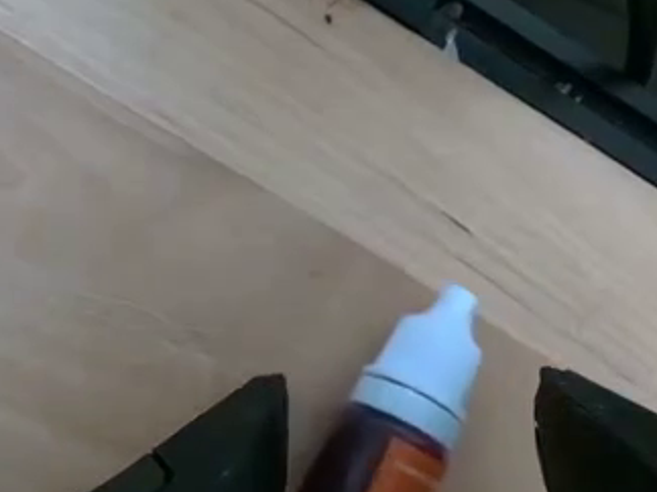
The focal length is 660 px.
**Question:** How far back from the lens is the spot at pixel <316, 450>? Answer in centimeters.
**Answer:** 10.6

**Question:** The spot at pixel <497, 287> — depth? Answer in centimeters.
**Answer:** 11.9

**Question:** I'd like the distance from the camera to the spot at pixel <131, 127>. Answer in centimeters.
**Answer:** 11.3

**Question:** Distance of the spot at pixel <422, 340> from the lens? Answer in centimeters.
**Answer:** 10.8

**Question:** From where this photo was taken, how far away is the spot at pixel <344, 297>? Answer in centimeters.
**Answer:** 11.3

